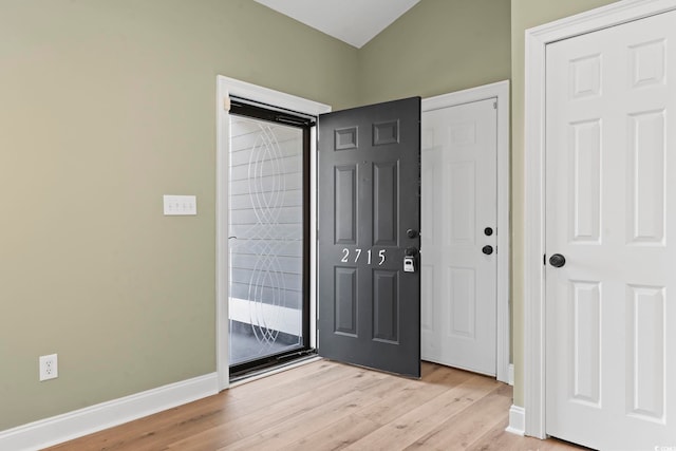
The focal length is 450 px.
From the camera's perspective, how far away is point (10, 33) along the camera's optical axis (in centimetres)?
222

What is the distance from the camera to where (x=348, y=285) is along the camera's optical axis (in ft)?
11.8

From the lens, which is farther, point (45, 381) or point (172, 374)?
point (172, 374)

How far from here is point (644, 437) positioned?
209 centimetres

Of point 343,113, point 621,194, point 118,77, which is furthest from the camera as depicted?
point 343,113

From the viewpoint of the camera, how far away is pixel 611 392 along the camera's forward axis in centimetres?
219

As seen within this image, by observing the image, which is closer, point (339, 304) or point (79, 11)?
point (79, 11)

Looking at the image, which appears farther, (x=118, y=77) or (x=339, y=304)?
(x=339, y=304)

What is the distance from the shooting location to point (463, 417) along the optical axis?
2.63m

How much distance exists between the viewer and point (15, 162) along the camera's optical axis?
2.24m

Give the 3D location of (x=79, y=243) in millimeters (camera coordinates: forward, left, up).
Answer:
(2455, 1408, -98)

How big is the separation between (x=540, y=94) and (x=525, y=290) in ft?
3.44

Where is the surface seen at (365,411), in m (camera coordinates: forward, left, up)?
(2.71, -0.17, -1.12)

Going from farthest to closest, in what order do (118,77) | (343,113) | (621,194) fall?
(343,113) → (118,77) → (621,194)

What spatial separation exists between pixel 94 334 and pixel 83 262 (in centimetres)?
41

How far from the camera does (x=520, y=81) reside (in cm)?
245

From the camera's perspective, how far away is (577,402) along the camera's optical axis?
229 centimetres

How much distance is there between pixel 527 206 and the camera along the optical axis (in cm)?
242

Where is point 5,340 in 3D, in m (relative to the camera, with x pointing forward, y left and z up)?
(2.21, 1.63, -0.57)

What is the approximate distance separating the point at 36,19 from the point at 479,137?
113 inches

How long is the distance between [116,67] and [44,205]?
34.8 inches

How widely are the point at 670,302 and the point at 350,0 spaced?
116 inches

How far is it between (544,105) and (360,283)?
1.83 meters
